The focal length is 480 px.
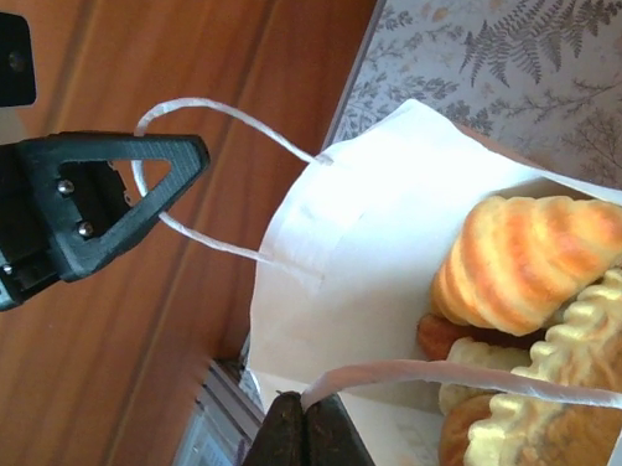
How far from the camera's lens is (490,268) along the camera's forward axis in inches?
10.39

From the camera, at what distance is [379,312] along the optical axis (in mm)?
321

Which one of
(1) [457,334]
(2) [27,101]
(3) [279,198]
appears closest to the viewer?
(2) [27,101]

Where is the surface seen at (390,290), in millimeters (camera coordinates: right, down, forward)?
(53, 38, 321)

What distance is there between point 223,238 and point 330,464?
0.655 metres

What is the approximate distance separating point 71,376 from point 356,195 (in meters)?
0.529

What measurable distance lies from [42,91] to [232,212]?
284 mm

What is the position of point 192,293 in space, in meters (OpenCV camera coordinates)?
(-0.174, 0.088, 0.701)

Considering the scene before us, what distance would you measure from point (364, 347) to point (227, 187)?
0.424 metres

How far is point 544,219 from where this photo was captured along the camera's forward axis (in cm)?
24.5

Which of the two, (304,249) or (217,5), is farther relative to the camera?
(217,5)

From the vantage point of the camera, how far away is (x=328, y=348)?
0.301 meters

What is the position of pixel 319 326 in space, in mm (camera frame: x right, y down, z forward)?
(5, 58, 300)

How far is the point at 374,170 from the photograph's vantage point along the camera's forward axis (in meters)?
0.271

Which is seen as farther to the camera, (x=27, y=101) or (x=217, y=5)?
(x=217, y=5)

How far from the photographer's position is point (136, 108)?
0.582 meters

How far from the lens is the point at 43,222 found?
8.57 inches

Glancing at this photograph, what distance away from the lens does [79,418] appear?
0.649 metres

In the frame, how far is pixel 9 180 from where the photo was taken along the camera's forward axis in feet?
0.667

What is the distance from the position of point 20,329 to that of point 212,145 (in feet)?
1.091

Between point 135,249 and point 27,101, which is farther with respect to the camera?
point 135,249

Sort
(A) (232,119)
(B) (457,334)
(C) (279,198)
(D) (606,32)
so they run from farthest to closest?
(C) (279,198) → (A) (232,119) → (D) (606,32) → (B) (457,334)

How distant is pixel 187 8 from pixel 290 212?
0.419 meters
